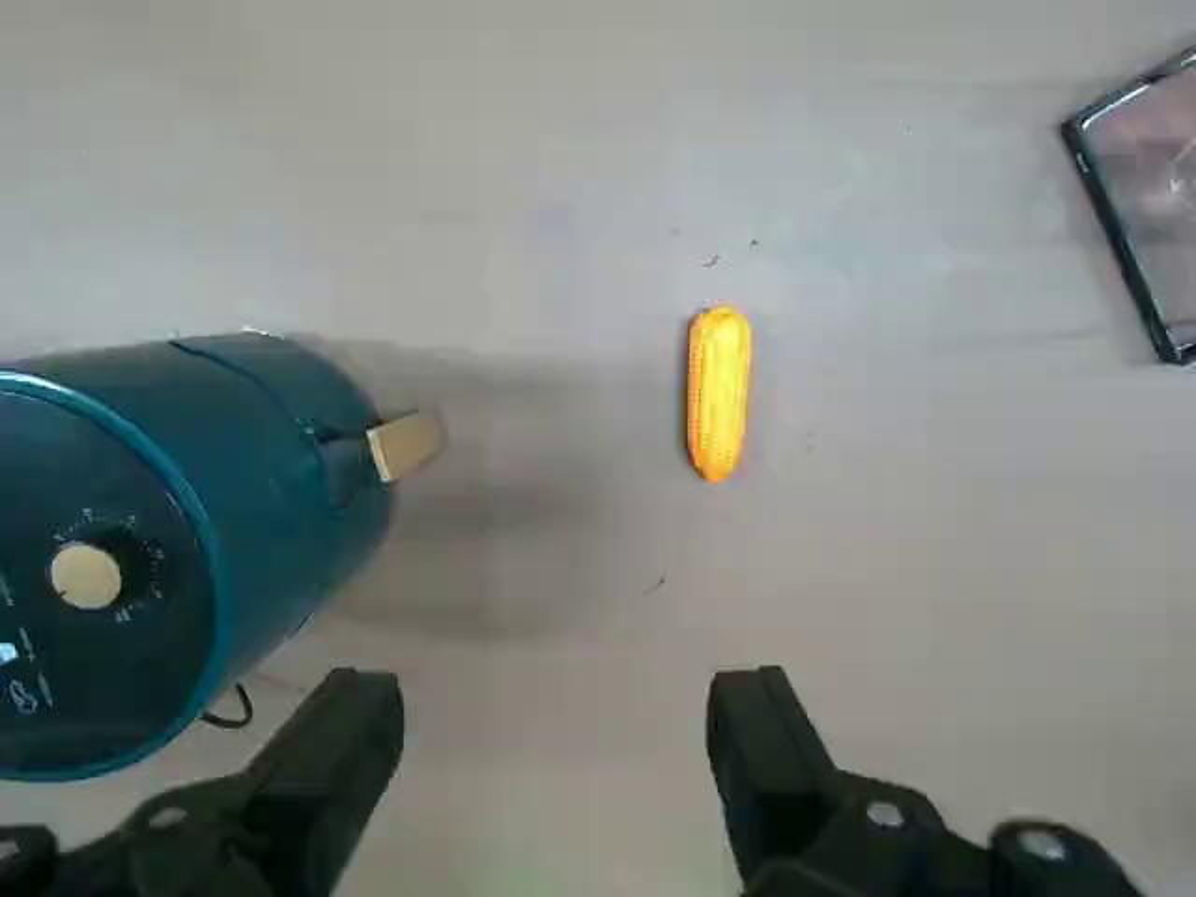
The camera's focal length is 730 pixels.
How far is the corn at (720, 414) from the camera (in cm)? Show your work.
True size ≈ 13.2 cm
Edge pixels: (720, 307), (720, 479)
Apparent size = 479 − 307 = 172 px
Depth = focal length × true size ÷ apparent size = 730 × 13.2 ÷ 172 = 56.0 cm
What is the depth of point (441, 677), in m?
0.63
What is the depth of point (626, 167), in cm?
55.0
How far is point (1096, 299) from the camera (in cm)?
56.5
